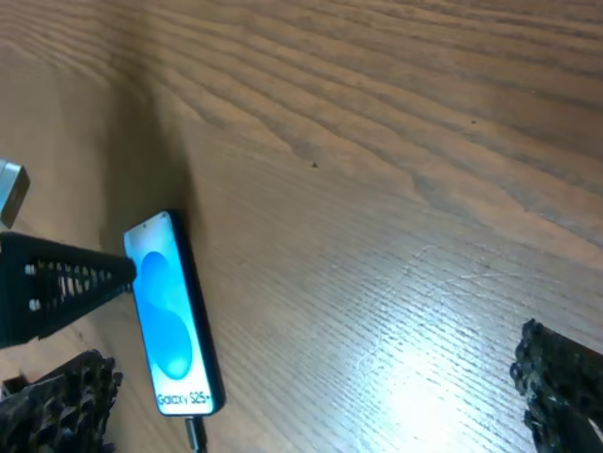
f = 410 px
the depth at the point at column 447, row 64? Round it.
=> 20 centimeters
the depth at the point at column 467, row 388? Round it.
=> 20 centimeters
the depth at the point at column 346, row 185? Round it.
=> 23 centimeters
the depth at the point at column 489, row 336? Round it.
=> 19 centimeters
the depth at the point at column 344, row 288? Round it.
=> 23 centimeters
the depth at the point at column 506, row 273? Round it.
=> 19 centimeters
